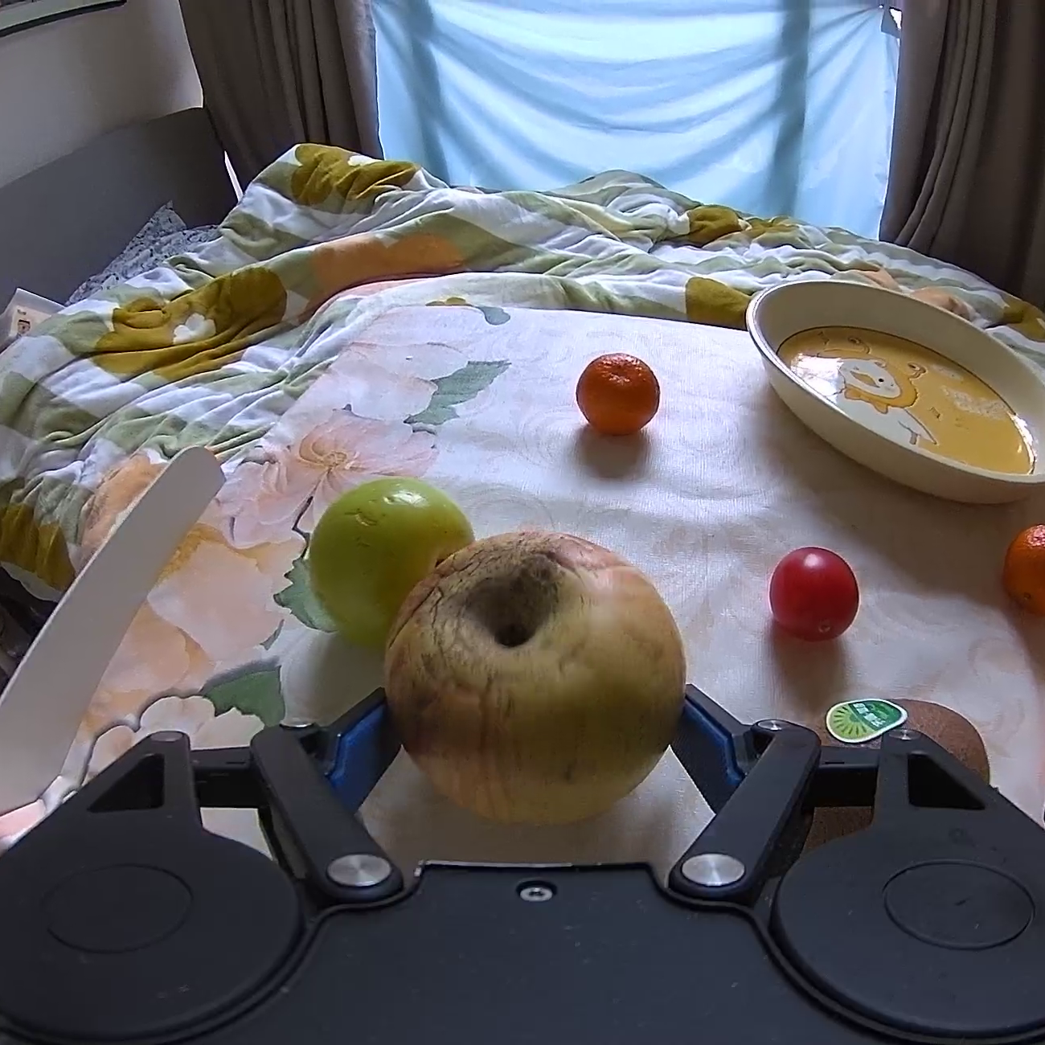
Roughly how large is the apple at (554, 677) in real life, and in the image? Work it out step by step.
True span ≈ 6.5 cm
Endpoints: (385, 677), (685, 677)
Apparent span = 685 − 385 = 300 px
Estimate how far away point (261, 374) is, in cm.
72.6
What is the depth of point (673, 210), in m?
0.99
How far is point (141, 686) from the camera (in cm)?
18.5
